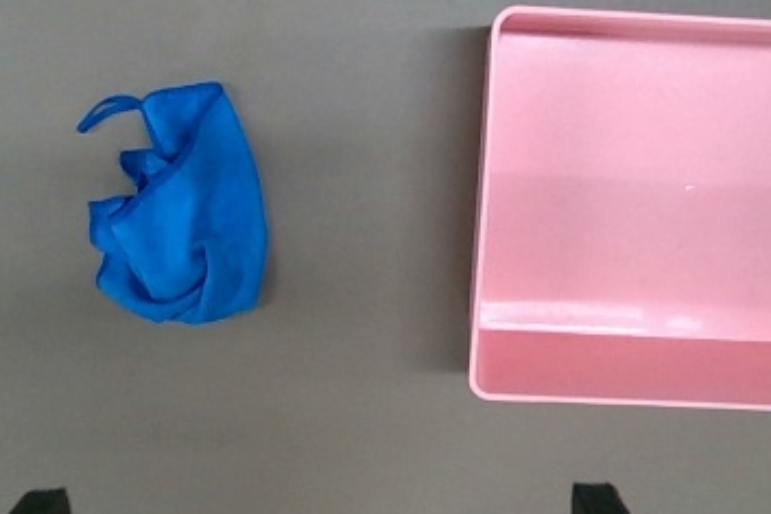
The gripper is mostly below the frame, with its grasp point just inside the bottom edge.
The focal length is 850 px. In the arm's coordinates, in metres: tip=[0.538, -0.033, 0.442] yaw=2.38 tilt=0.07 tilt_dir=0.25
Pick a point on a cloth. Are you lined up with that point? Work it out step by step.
Cloth: pixel (182, 243)
Where the gripper would land: (378, 170)
Gap right in the picture ≈ -0.133 m
Gap up in the picture ≈ -0.043 m
Picture right, in the arm's axes = (cos(yaw), sin(yaw)) = (cos(2.38), sin(2.38)) = (-0.724, 0.690)
Picture up, in the arm's axes = (-sin(yaw), cos(yaw)) = (-0.690, -0.724)
Move = gap right × picture right + gap up × picture up = -0.133 × (-0.724, 0.690) + (-0.043) × (-0.690, -0.724) = (0.126, -0.061) m
Goal = tip + move = (0.538, -0.033) + (0.126, -0.061) = (0.664, -0.094) m
Length of the move = √(0.126² + (-0.061)²) = 0.140 m
Lined up (within 0.02 m)? 0.140 ≥ 0.02, so no
